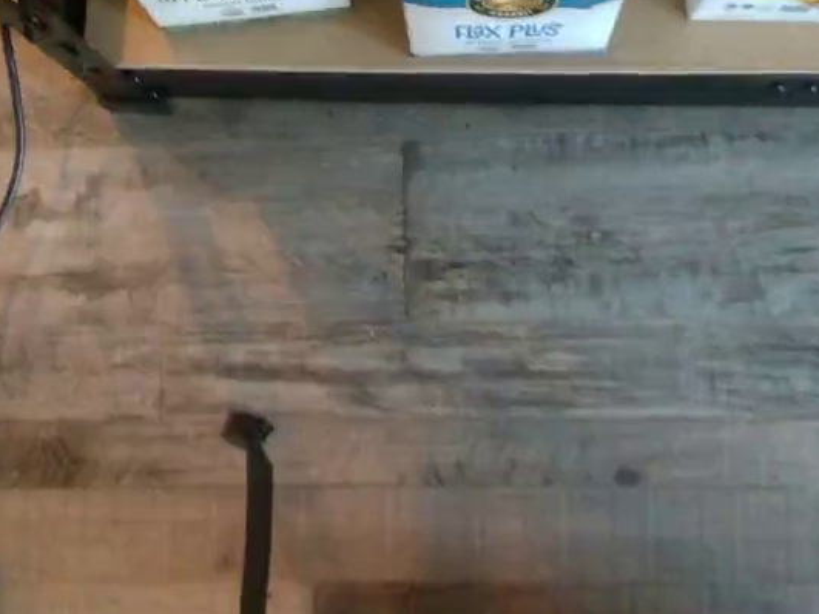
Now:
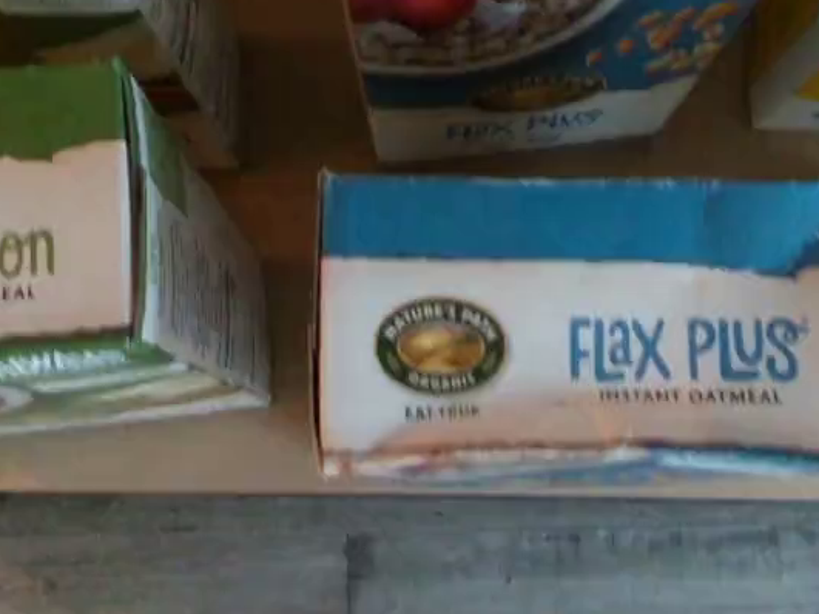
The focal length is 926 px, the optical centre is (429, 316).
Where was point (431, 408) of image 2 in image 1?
out of view
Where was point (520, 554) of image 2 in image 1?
[523, 152]
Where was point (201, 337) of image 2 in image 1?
out of view
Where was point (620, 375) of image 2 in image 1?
out of view
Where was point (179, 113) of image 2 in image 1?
out of view
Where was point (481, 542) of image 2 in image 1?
[496, 144]
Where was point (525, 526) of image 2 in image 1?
[527, 134]
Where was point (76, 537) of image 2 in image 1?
[219, 141]
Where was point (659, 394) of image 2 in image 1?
out of view
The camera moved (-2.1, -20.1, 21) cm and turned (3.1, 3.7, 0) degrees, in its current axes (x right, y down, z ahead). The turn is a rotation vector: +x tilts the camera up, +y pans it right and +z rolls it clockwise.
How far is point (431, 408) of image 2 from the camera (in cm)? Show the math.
Match in image 1: out of view, so can't triangulate
Depth ≈ 20.3 cm
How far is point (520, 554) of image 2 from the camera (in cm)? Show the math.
Match in image 1: (523, 152)
Lens distortion: small
Without the rotation = (523, 152) rotated by (-3.1, -3.7, 0) degrees = (462, 204)
Parallax in y = 204 − 554 = -350 px
Pixels from centre = 204 − 316 = -112 px
Depth = (focal length × move down − pixels from centre × move ahead) ÷ parallax = (926 × (-20.1) − (-112) × 21) ÷ (-350) = (-18612.6 − (-2352)) ÷ (-350) = -16260.6 ÷ (-350) = 46.5 cm
